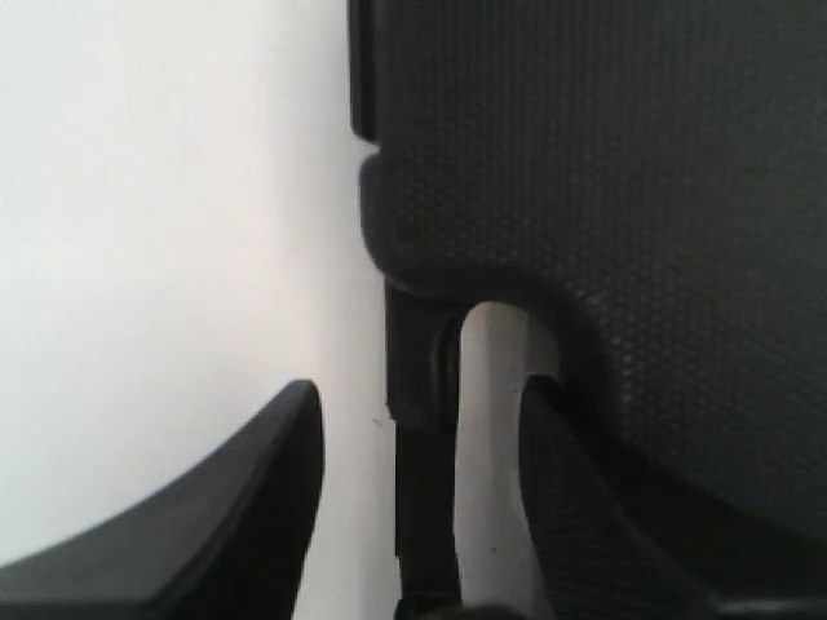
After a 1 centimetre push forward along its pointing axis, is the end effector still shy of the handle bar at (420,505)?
yep

